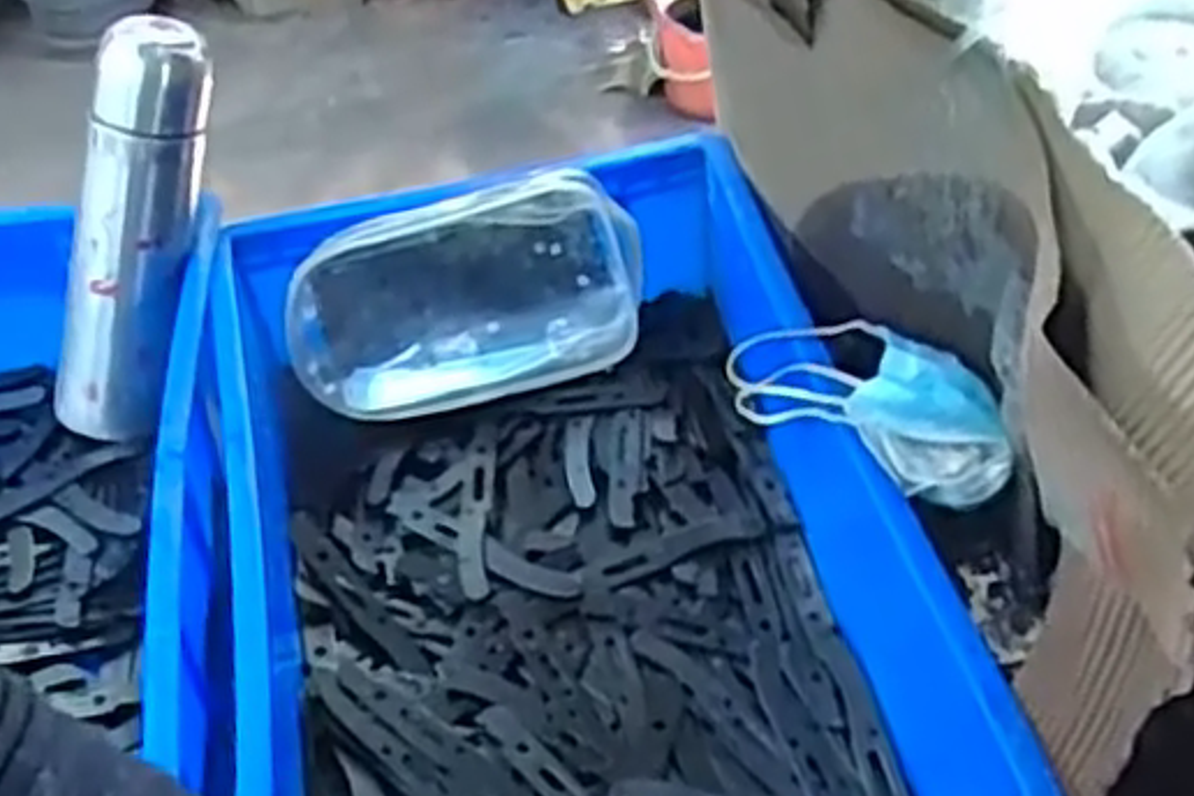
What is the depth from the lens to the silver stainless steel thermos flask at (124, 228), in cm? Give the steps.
Edge pixels: (164, 16), (106, 441)
Real size parallel to the image plane: about 23.7 cm
Size in the image = sqrt((164 - 106)^2 + (441 - 16)^2) = 429 px
Focal length: about 1350 px
Distance from the camera = focal length * real size / size in the image = 1350 * 23.7 / 429 = 74.6 cm
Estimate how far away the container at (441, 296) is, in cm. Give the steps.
Edge pixels: (286, 348), (641, 255)
Real size parallel to the image plane: about 20.9 cm
Size in the image = sqrt((641 - 286)^2 + (348 - 255)^2) = 367 px
Distance from the camera = focal length * real size / size in the image = 1350 * 20.9 / 367 = 76.9 cm
